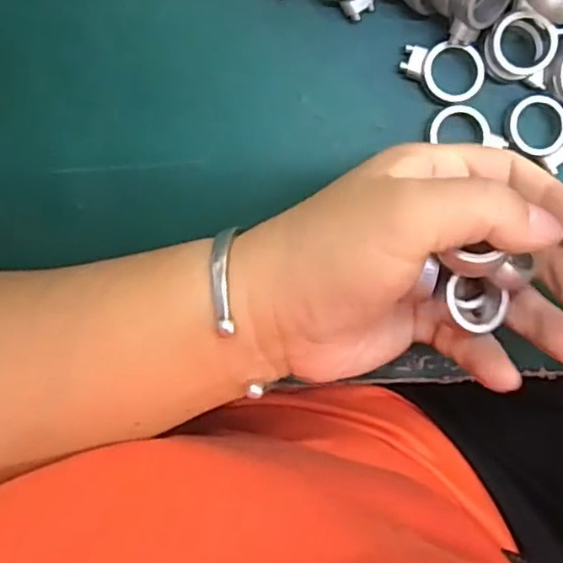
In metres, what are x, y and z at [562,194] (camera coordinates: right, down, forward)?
(0.102, -0.032, 0.213)

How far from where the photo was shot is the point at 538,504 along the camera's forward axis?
38.6cm

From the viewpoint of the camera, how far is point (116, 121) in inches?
10.36

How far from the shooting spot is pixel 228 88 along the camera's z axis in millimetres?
257

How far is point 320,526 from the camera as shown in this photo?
8.48 inches

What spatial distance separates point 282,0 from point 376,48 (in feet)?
0.14

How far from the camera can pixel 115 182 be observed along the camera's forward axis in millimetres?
264

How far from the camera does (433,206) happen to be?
0.18m

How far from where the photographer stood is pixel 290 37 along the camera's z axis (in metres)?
0.25

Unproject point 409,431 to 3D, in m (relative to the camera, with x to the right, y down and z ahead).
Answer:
(0.075, 0.082, 0.367)

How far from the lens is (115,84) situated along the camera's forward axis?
0.856 feet

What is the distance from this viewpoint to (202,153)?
0.857 ft

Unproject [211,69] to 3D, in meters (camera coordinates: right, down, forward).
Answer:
(-0.027, -0.088, 0.257)

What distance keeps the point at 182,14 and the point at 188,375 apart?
0.14m

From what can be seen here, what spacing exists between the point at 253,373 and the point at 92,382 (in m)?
0.05
